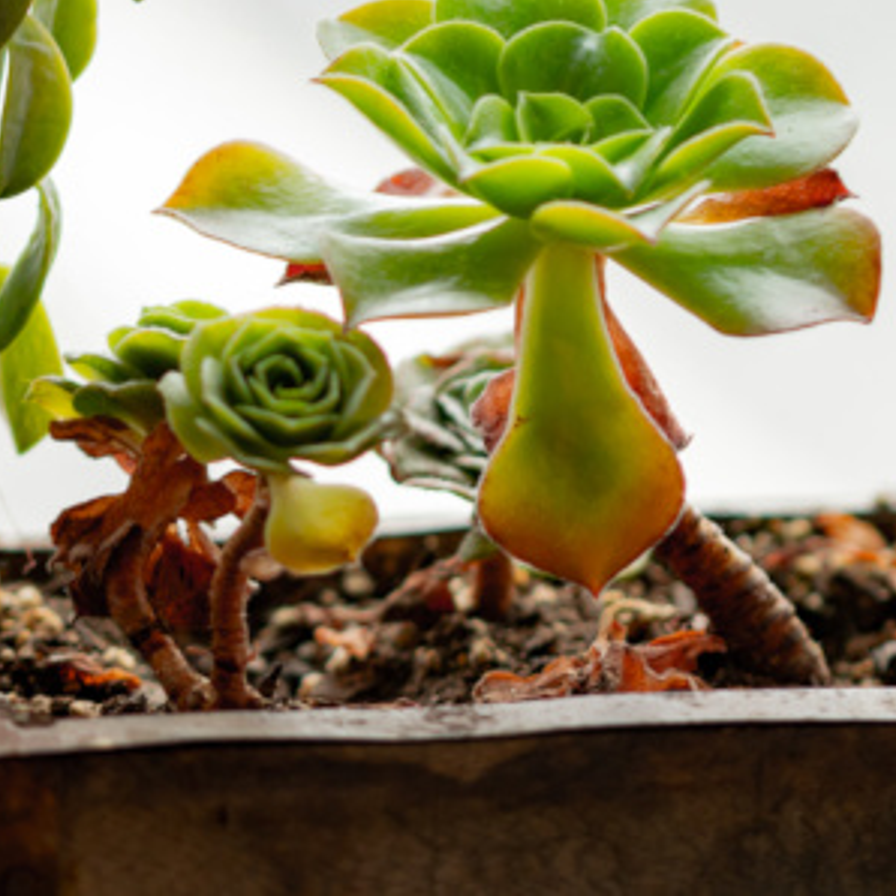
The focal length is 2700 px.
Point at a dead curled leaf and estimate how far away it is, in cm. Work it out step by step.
Pixel: (608, 668)
Opposite edges: (473, 693), (726, 647)
Size in pixels = sqrt((726 - 473)^2 + (693 - 647)^2) = 257 px
Physical size: about 3.8 cm
Depth = focal length * physical size / size in pixels = 2700 * 3.8 / 257 = 39.9 cm
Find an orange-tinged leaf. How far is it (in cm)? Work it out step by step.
Pixel: (575, 440)
Opposite edges: (557, 245), (593, 590)
Size in pixels = sqrt((593 - 557)^2 + (590 - 245)^2) = 347 px
Physical size: about 4.8 cm
Depth = focal length * physical size / size in pixels = 2700 * 4.8 / 347 = 37.3 cm
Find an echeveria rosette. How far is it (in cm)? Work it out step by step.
Pixel: (557, 205)
Opposite edges: (227, 145), (870, 314)
Size in pixels = sqrt((870 - 227)^2 + (314 - 145)^2) = 665 px
Physical size: about 9.6 cm
Depth = focal length * physical size / size in pixels = 2700 * 9.6 / 665 = 39.0 cm
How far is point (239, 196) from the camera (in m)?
0.395
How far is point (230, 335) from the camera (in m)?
0.366
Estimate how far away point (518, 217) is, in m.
0.384
